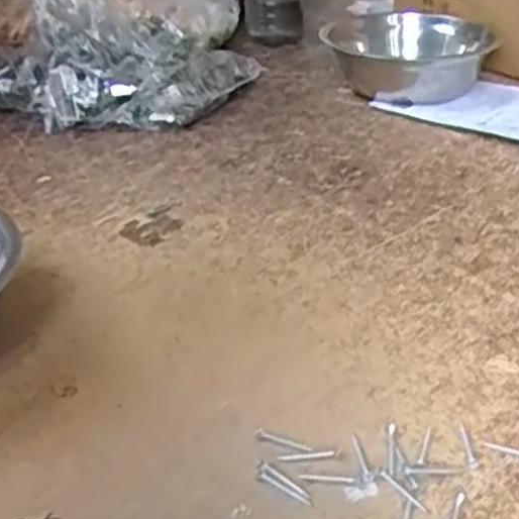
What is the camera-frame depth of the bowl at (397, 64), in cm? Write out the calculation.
Edges: (322, 42), (496, 42)
Physical size parallel to the image plane ≈ 21.2 cm
Apparent size = 496 - 322 = 174 px
Focal length ≈ 740 px
Depth = focal length × physical size / apparent size = 740 × 21.2 / 174 = 90.2 cm
